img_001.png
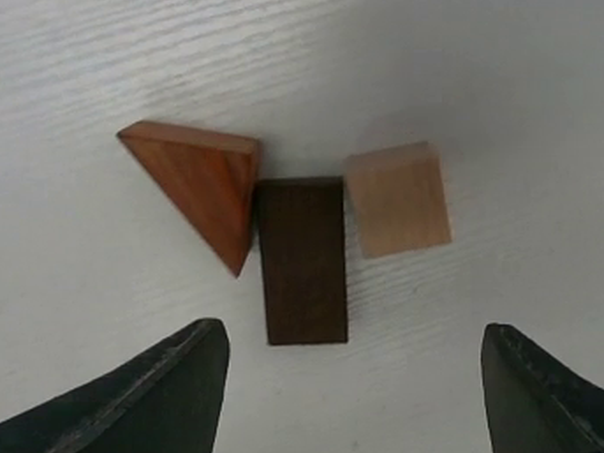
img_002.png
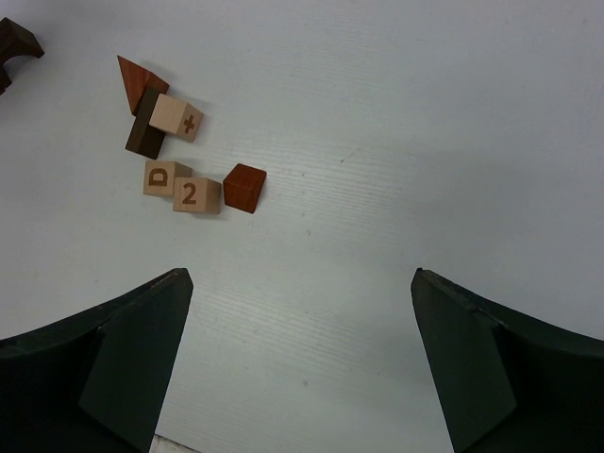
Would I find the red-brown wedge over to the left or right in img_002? left
